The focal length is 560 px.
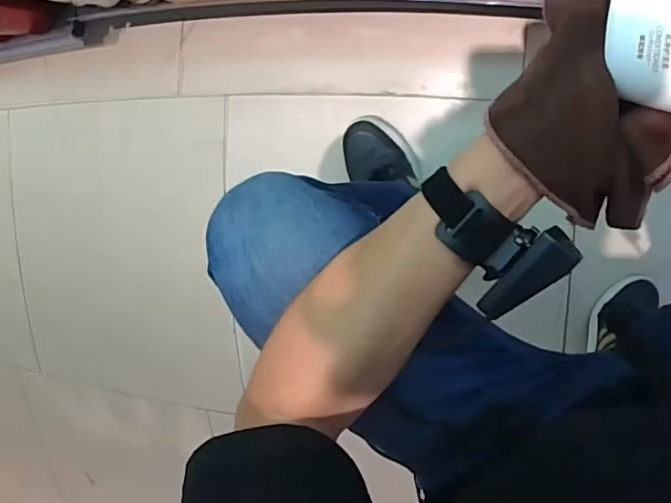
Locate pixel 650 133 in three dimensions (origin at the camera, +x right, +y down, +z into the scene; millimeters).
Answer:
(177, -69, 278)

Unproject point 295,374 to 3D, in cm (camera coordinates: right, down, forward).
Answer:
(-2.9, 7.7, 35.2)

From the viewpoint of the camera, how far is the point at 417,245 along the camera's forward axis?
325mm

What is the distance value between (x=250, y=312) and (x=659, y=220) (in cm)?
69.8

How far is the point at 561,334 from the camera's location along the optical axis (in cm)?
87.7

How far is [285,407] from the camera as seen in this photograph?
35.1 centimetres

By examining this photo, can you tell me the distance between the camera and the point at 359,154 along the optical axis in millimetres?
837

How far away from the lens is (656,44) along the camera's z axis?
23.0 centimetres

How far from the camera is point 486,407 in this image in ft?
1.590

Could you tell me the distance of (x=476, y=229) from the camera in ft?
1.045

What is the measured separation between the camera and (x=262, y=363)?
1.245 feet

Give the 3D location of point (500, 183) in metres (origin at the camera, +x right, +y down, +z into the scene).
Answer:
(0.093, -0.039, 0.307)

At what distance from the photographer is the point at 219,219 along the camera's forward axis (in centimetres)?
42.3
